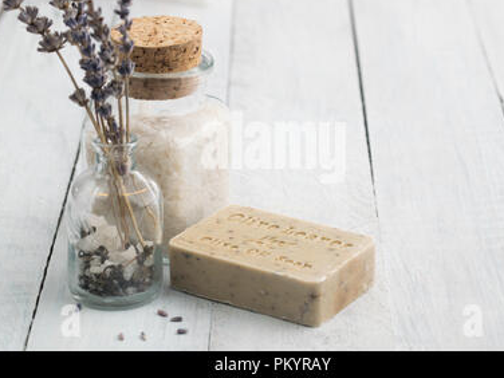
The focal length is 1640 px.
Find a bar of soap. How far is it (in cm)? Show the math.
Position in the image: (274, 264)
Edges: (169, 251), (373, 275)
Size in the image = √((373 - 169)² + (275 - 251)²) = 205 px
Real size ≈ 9.6 cm
Distance from the camera = focal length × real size / size in the image = 1640 × 9.6 / 205 = 76.8 cm
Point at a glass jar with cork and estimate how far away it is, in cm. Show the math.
Position in the image: (177, 121)
Edges: (158, 16), (193, 223)
Size in the image = √((193 - 158)² + (223 - 16)²) = 210 px
Real size ≈ 10.1 cm
Distance from the camera = focal length × real size / size in the image = 1640 × 10.1 / 210 = 78.9 cm
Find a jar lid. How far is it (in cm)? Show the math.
Position in the image: (164, 43)
Edges: (113, 39), (201, 47)
Size in the image = √((201 - 113)² + (47 - 39)²) = 88 px
Real size ≈ 4.2 cm
Distance from the camera = focal length × real size / size in the image = 1640 × 4.2 / 88 = 78.3 cm
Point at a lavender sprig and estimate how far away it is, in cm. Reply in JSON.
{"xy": [125, 43], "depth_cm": 72.8}
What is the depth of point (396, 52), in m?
1.14
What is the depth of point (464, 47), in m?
1.15
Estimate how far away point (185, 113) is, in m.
0.80
